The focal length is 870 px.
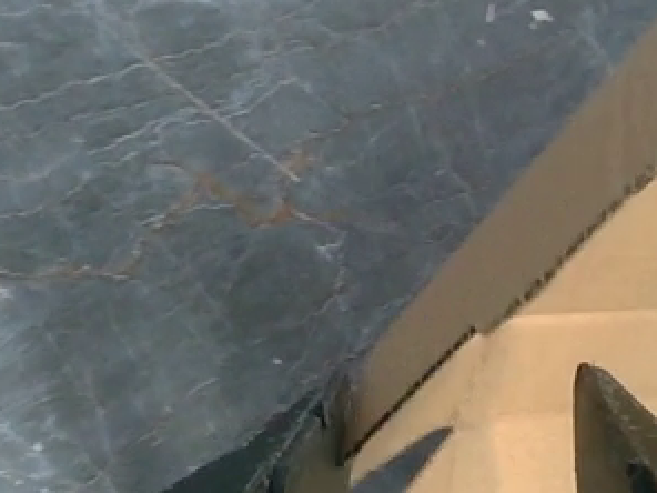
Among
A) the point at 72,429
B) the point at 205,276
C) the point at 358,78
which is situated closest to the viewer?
the point at 72,429

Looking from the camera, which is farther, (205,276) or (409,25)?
(409,25)

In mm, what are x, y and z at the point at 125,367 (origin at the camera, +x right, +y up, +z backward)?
(-55, -34, -253)

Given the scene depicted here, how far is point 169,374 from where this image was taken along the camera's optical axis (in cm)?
25.6

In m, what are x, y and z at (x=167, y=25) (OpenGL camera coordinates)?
(-0.047, 0.066, -0.274)

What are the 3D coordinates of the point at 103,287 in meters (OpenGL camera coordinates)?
(-0.061, -0.012, -0.254)

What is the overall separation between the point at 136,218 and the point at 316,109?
67 millimetres

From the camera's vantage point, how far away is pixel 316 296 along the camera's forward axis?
276 millimetres

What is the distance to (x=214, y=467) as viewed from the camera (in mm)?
104

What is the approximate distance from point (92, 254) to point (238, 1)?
0.301ft

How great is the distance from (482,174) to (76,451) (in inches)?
6.24

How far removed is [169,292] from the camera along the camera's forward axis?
0.854ft

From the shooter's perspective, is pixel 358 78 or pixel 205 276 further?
pixel 358 78

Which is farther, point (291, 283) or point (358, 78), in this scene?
point (358, 78)

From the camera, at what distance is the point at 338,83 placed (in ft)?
0.956

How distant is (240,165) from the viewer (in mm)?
274

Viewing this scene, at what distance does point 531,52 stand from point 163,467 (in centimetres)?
19.6

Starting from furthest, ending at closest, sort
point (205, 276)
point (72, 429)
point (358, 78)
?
point (358, 78) → point (205, 276) → point (72, 429)

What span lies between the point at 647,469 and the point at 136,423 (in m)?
0.182

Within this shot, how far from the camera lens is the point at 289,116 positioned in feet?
0.928

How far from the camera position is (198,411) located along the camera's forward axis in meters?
0.257

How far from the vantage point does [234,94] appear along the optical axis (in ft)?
0.911

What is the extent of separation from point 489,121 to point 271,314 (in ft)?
0.354
